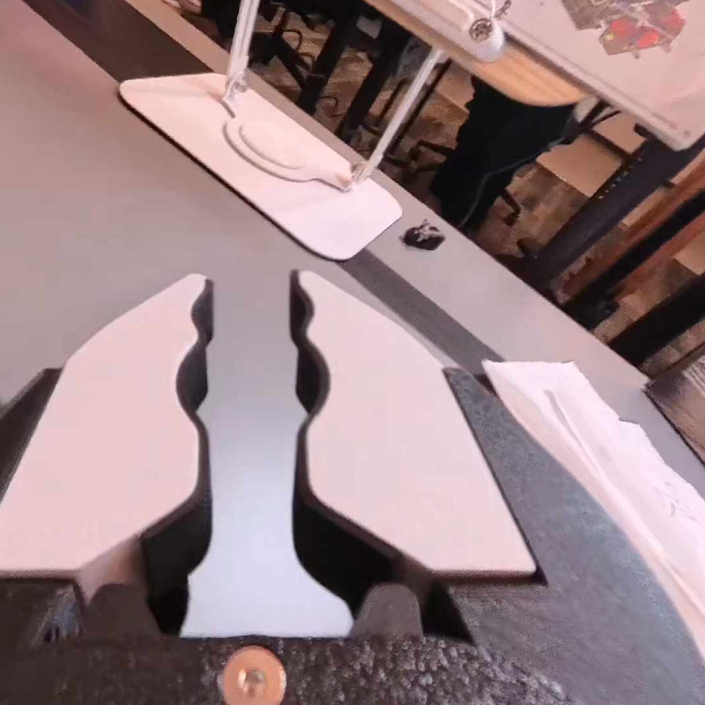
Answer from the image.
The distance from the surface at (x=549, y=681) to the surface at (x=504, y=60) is 32.3 centimetres.
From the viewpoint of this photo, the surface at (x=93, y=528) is 6.4 centimetres away.
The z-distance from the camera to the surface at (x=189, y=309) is 10.6 centimetres.
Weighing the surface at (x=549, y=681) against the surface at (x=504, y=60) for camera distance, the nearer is the surface at (x=549, y=681).
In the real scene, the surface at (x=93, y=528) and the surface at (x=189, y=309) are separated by 5.3 centimetres, point to point.
